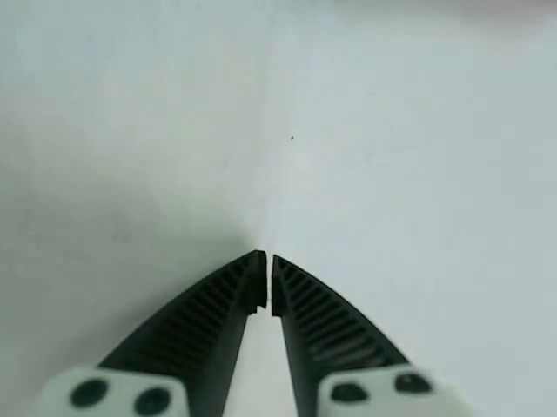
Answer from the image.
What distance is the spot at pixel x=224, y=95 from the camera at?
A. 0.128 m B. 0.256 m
A
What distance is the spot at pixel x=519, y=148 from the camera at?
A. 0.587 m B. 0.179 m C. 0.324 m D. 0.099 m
B
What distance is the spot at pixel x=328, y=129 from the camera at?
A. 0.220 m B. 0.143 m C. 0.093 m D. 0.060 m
B
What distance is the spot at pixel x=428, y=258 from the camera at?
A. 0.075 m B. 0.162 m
B
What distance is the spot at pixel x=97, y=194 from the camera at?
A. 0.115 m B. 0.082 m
A
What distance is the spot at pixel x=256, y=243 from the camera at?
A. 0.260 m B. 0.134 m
B
